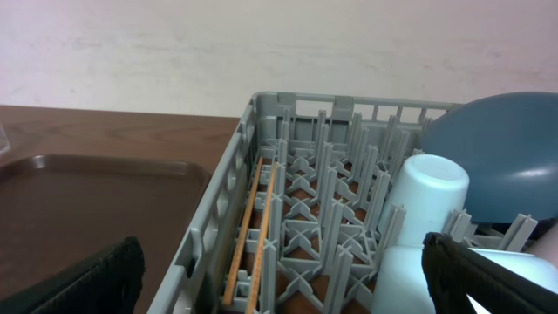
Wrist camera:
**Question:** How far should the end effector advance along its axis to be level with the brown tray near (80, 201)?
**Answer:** 9.2 in

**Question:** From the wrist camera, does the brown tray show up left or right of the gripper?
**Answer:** left

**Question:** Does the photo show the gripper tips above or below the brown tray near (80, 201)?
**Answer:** below

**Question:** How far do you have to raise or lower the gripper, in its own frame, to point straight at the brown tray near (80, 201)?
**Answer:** down by 5.3 in

